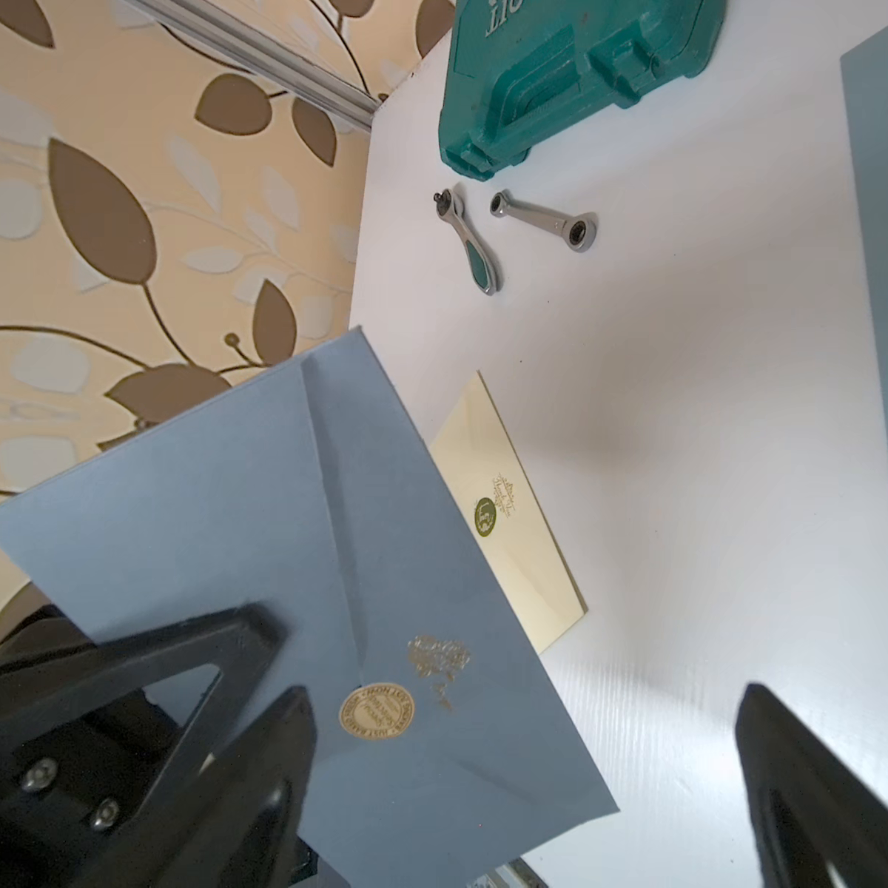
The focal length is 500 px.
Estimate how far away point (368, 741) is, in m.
0.176
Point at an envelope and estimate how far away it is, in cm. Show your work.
Position in the image: (474, 454)
Opposite edges: (453, 409), (557, 638)
Apparent size = √((557 − 453)² + (638 − 409)²) = 252 px
Real size ≈ 21.3 cm
Depth = focal length × real size ÷ apparent size = 500 × 21.3 ÷ 252 = 42.3 cm
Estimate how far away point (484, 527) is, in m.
0.410
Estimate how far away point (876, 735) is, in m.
0.200
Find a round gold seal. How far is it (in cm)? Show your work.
Position in the image: (376, 713)
Opposite edges: (340, 711), (414, 711)
Apparent size = 414 − 340 = 74 px
Real size ≈ 2.5 cm
Depth = focal length × real size ÷ apparent size = 500 × 2.5 ÷ 74 = 16.9 cm
